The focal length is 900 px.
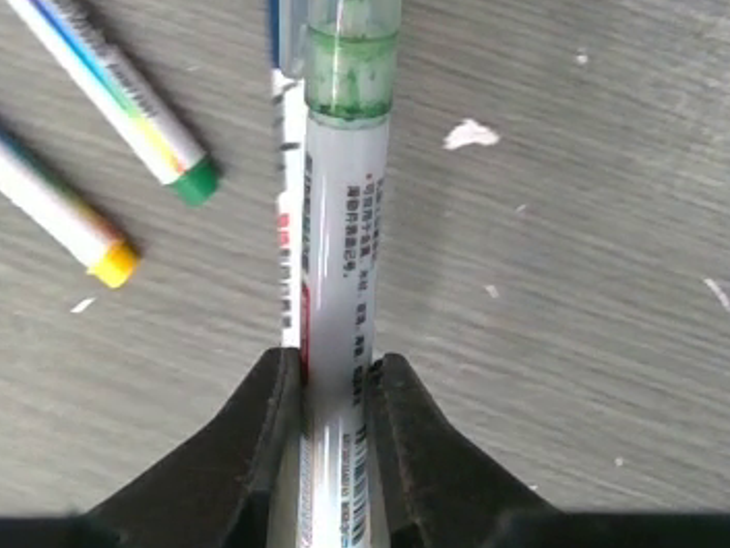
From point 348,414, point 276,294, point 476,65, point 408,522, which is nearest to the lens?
point 408,522

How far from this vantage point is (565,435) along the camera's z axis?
8.70 inches

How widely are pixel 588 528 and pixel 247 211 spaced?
0.174 metres

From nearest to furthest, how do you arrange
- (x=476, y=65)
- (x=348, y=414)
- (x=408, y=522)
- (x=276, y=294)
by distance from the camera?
1. (x=408, y=522)
2. (x=348, y=414)
3. (x=476, y=65)
4. (x=276, y=294)

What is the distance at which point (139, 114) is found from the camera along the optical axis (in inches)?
7.27

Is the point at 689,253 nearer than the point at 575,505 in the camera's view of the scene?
Yes

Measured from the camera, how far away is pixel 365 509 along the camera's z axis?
0.509ft

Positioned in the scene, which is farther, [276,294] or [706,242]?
[276,294]

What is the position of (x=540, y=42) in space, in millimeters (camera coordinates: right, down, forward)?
(34, -45, 175)

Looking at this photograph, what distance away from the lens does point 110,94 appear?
0.599ft

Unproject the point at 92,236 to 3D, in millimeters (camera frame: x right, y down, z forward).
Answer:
(-62, -9, 203)

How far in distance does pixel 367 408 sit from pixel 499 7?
0.085m

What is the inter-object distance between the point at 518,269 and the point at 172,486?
0.127 metres

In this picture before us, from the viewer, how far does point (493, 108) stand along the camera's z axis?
0.183 meters

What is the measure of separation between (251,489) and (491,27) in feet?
0.387

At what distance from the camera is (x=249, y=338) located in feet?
0.725

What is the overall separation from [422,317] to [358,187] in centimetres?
9.3

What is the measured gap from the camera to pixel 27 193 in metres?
0.199

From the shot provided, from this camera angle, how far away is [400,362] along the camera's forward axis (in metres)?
0.133

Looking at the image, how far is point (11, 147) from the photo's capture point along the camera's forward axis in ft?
0.651

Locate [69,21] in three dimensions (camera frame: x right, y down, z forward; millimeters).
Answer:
(-59, -51, 177)

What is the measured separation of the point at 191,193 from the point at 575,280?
87 mm

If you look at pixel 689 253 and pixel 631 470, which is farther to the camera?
pixel 631 470
